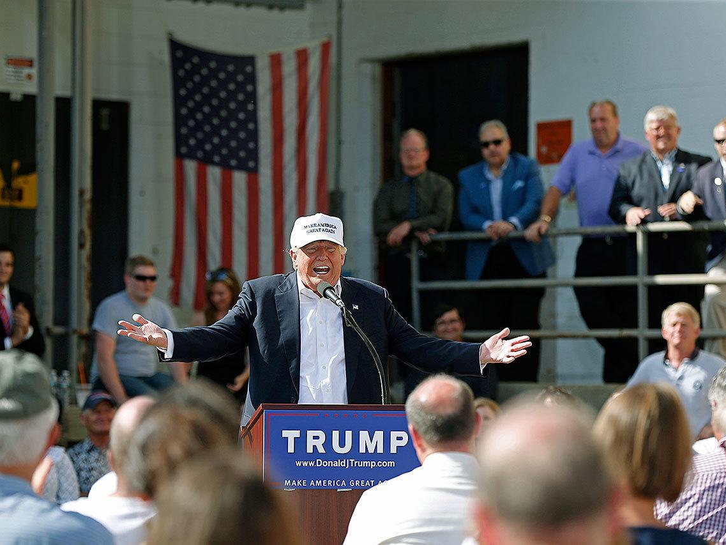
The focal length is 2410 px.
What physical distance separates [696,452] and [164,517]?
226 inches

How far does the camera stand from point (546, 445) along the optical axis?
3251mm

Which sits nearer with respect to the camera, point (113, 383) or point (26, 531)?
point (26, 531)

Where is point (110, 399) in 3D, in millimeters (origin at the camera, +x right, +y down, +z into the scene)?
(-1611, 808, 15377)

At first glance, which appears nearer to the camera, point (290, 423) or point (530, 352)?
point (290, 423)

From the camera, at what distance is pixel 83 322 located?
61.8 ft

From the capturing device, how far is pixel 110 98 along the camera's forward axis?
2051 centimetres

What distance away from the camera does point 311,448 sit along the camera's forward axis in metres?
8.59

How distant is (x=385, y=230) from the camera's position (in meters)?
17.7

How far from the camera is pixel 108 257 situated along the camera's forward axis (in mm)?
20513

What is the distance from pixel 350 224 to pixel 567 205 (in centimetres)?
267

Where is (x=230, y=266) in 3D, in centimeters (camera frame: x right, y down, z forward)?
(-112, -5, 2026)

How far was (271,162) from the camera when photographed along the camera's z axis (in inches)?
818

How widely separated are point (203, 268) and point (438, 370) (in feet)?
32.3

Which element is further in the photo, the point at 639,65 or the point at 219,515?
the point at 639,65

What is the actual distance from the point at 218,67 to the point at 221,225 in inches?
53.3

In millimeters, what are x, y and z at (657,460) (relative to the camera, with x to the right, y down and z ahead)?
(599, 383, 4883)

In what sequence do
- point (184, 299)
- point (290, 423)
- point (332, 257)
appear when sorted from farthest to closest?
point (184, 299)
point (332, 257)
point (290, 423)

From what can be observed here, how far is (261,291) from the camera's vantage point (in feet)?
34.4

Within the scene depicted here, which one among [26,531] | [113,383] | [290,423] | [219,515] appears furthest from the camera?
[113,383]

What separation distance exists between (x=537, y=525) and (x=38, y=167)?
15294 mm

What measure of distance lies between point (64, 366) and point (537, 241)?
507 centimetres

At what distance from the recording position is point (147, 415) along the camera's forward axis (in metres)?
4.43
